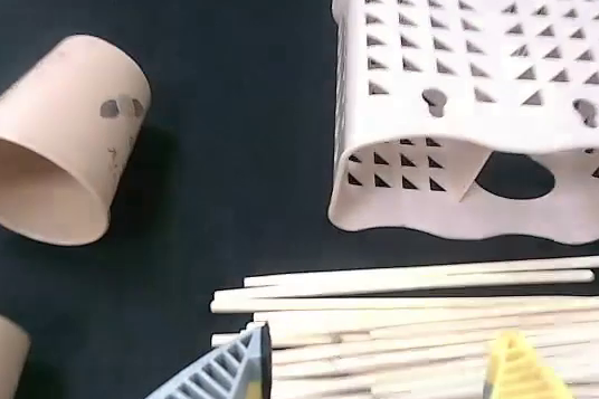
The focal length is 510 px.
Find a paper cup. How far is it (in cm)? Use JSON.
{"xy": [31, 174], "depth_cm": 26.1}
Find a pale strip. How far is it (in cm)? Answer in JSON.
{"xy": [541, 276], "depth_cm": 25.9}
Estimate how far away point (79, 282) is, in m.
0.252
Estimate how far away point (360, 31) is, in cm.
22.7
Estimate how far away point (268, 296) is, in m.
0.249
